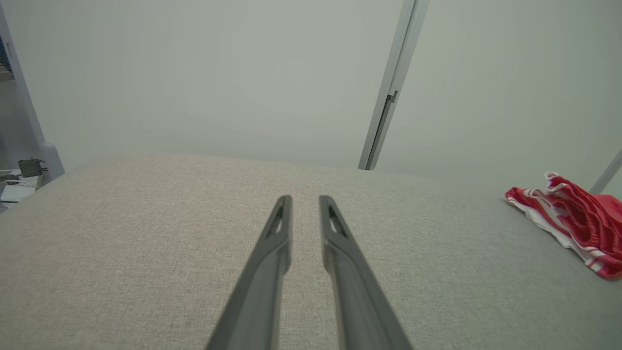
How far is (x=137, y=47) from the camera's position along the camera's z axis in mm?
581

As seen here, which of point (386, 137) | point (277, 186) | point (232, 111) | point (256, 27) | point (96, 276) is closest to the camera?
point (96, 276)

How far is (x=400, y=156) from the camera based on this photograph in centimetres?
83.4

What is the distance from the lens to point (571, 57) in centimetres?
70.3

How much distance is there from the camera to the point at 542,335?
222 mm

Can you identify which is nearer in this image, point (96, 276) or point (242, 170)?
point (96, 276)

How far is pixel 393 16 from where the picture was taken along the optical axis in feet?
2.029

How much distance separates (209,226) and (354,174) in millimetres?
283

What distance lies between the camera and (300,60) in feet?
2.117

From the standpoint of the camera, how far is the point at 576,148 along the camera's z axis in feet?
2.858

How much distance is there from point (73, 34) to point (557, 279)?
1.055 meters

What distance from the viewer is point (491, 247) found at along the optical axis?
0.319m

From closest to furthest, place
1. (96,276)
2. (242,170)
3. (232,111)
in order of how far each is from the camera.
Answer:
(96,276), (242,170), (232,111)

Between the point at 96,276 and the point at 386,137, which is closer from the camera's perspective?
the point at 96,276

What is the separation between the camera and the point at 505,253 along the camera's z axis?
312 mm

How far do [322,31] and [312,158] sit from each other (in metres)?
0.362

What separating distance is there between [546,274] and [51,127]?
1.145 m

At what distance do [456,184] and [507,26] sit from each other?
545 mm

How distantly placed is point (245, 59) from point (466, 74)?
2.145 feet

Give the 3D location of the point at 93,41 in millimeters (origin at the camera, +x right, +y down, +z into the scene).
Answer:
(-543, -362, 559)

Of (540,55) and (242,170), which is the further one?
(540,55)

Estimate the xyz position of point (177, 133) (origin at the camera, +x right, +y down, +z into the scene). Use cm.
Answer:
(-39.8, -15.5, 70.1)

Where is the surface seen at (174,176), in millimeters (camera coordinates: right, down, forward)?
(-216, -16, 373)
